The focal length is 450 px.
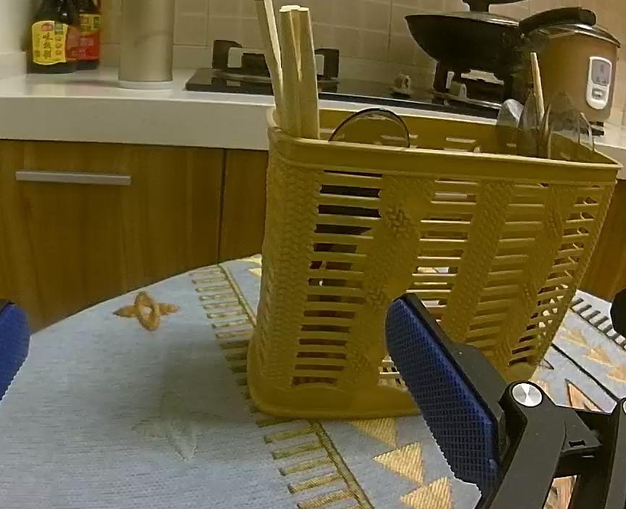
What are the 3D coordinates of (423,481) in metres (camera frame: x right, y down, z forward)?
(0.060, 0.112, 0.198)

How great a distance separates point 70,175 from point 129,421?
0.345 meters

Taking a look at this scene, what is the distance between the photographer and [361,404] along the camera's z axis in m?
0.229

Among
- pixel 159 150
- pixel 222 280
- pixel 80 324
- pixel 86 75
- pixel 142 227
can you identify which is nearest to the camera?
pixel 80 324

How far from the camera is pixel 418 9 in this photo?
0.988 m

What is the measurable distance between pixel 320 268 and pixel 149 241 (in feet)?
1.221

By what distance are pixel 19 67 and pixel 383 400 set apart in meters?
0.796

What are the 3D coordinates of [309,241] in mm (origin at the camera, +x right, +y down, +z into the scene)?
(-1, -5, 180)

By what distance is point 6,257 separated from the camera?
0.478 m

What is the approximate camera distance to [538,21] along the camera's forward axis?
60.1 cm

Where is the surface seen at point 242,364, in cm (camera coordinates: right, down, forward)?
(-3.9, 6.6, 25.8)

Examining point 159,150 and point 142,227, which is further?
point 142,227

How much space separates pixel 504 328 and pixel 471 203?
84mm

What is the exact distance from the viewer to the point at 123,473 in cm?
17.6

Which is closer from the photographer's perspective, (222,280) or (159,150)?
(222,280)

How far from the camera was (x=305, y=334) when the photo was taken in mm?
205

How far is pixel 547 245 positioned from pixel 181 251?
0.418 m

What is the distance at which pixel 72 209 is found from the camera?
1.529 feet

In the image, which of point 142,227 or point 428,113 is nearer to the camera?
point 142,227

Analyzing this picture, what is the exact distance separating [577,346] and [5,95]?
2.022 ft

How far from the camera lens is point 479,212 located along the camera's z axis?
18.3 centimetres

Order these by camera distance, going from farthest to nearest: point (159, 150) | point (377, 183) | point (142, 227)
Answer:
point (142, 227) → point (159, 150) → point (377, 183)

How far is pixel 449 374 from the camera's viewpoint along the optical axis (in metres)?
0.086
